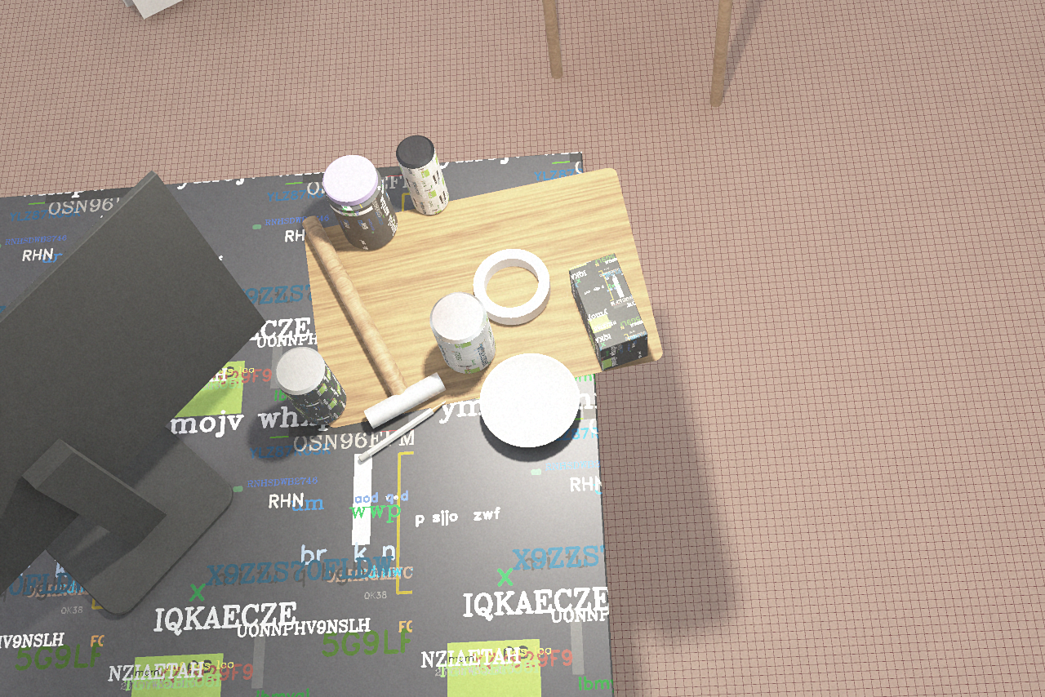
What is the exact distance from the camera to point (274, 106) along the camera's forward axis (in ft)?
8.98

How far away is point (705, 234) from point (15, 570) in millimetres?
1601

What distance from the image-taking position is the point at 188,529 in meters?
1.49

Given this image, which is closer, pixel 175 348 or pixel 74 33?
pixel 175 348

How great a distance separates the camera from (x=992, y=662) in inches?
82.14

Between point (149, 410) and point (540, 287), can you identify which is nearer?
point (149, 410)

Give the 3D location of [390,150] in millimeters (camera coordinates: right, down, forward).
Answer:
(-308, -462, 2655)

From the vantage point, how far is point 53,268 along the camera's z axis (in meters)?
1.10

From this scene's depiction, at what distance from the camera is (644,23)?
272.6cm

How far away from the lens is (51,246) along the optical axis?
1.70 meters

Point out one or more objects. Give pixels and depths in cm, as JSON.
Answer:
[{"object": "can", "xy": [310, 385], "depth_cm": 142.9}]

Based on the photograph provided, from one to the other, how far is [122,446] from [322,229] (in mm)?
438

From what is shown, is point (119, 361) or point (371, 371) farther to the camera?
point (371, 371)

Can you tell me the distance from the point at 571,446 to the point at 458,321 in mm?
222

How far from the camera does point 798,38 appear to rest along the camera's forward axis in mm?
2666

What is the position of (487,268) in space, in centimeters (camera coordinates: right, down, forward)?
(-4.8, -11.1, 158.1)

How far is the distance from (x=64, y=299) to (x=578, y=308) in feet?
2.25

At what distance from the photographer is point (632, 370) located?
2380 mm
